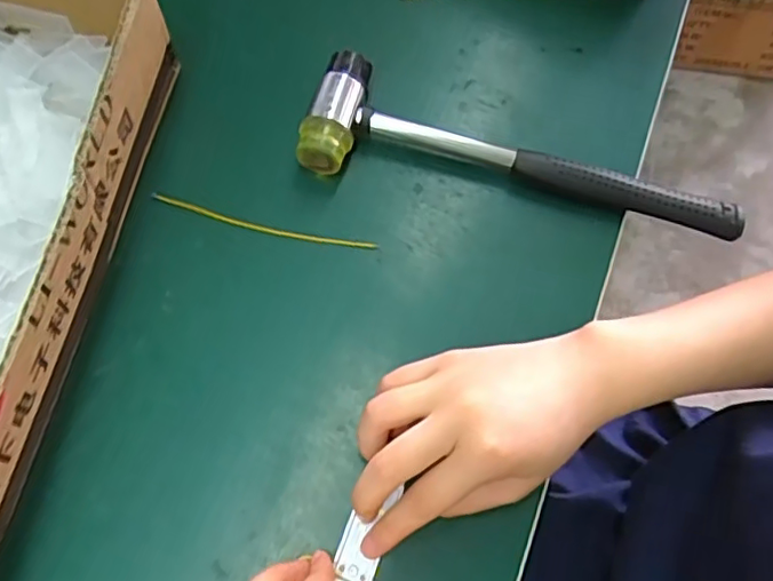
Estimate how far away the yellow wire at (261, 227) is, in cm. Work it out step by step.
Edge pixels: (152, 197), (375, 249)
Physical span ≈ 12.8 cm
Span in pixels = √((375 − 152)² + (249 − 197)²) = 229 px
Focal length ≈ 660 px
Distance = focal length × physical span / span in pixels = 660 × 12.8 / 229 = 36.9 cm
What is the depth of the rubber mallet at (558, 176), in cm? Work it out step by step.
Edge pixels: (322, 77), (734, 241)
Physical span ≈ 24.9 cm
Span in pixels = √((734 − 322)² + (241 − 77)²) = 443 px
Distance = focal length × physical span / span in pixels = 660 × 24.9 / 443 = 37.1 cm
